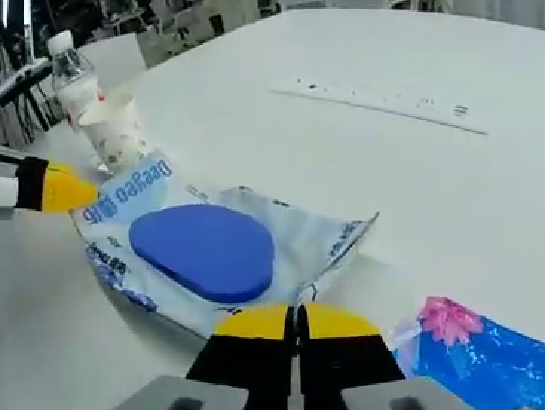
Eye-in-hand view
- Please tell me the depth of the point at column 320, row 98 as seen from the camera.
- 371 millimeters
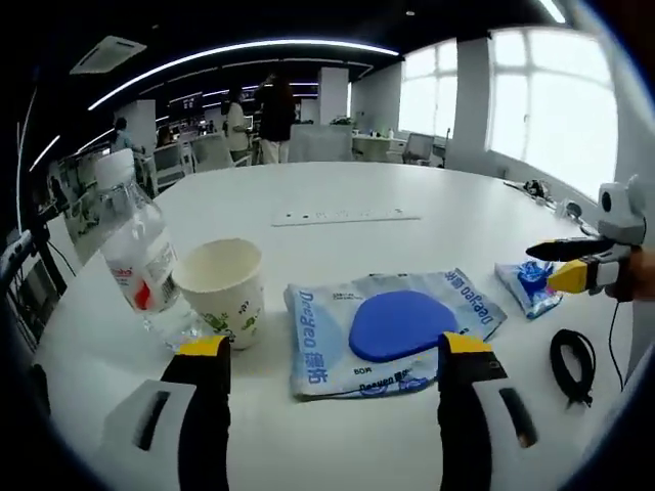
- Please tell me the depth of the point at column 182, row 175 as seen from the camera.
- 2142 millimeters
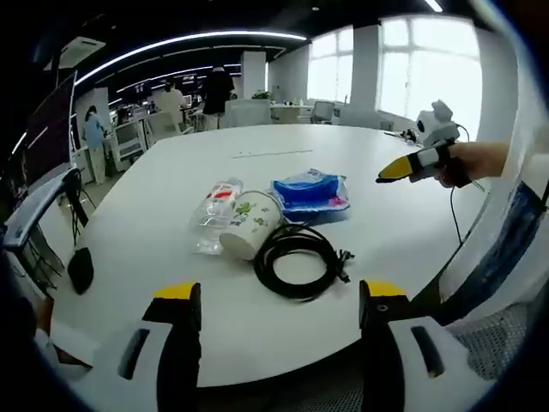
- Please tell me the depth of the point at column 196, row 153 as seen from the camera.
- 635 millimeters
